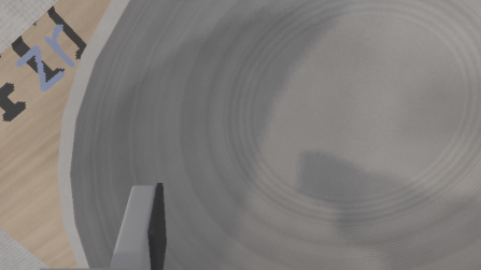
Getting the fingertips onto the bowl at (325, 114) requires moving 0.0 inches to the left, 0.0 inches up and 2.2 inches forward.
Getting the fingertips onto the spot at pixel (426, 116) requires moving 1.4 inches to the right, 0.0 inches up and 2.1 inches forward.
Relative to the camera, the spot at pixel (221, 129) sits at a depth of 6.3 inches.
Relative to the gripper, the spot at pixel (221, 129) is on the left.
